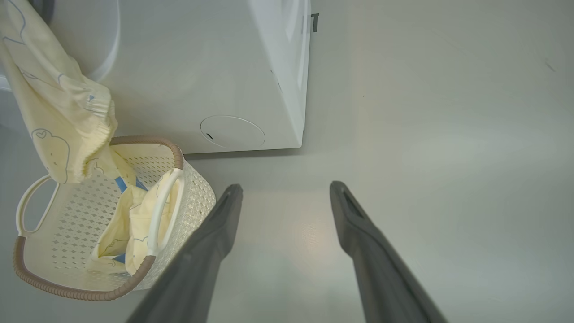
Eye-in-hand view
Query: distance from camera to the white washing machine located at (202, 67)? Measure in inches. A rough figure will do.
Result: 9 in
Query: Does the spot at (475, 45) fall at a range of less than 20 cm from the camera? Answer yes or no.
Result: no
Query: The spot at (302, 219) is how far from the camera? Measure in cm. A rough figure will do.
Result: 35 cm
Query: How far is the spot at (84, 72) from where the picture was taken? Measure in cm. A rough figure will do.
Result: 29 cm
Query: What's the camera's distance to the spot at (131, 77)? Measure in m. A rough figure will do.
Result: 0.26 m
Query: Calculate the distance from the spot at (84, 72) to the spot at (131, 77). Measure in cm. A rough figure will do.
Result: 9 cm
